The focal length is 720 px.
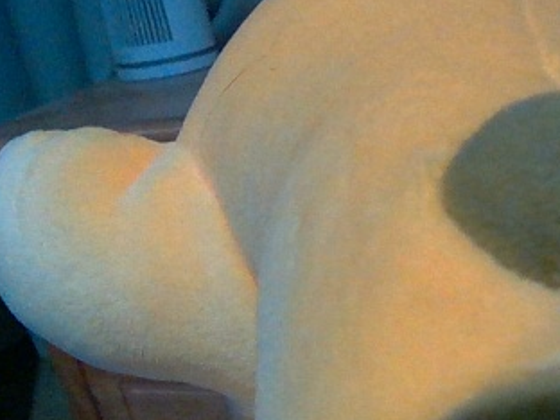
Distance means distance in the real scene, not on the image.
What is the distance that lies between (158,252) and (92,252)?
11 mm

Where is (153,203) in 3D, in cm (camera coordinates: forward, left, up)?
(12.6, 2.1, 0.1)

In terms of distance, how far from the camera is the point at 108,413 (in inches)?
34.75

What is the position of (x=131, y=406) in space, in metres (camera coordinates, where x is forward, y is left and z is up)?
(0.874, 0.174, -0.234)

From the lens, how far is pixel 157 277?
0.396ft

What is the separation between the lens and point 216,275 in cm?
11.8

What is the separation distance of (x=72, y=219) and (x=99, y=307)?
1.6cm

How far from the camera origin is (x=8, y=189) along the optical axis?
133mm

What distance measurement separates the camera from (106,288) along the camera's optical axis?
0.123m

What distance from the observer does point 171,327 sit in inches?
4.76

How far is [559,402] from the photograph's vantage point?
0.068 metres

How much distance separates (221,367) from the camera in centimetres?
12.2

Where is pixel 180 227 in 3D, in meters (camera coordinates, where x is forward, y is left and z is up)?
(0.122, 0.016, -0.003)

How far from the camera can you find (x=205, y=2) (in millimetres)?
885
